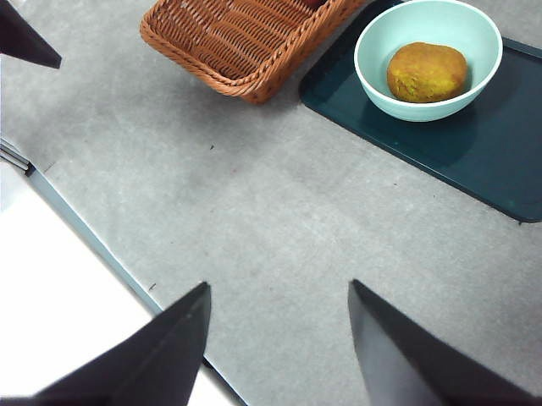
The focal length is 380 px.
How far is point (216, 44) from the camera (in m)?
0.47
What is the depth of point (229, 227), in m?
0.37
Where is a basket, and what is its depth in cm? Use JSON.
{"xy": [243, 46], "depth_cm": 45.3}
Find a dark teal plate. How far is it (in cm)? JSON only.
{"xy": [483, 150], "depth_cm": 34.0}
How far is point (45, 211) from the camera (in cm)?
43.6
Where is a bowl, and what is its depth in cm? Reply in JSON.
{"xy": [450, 23], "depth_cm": 35.7}
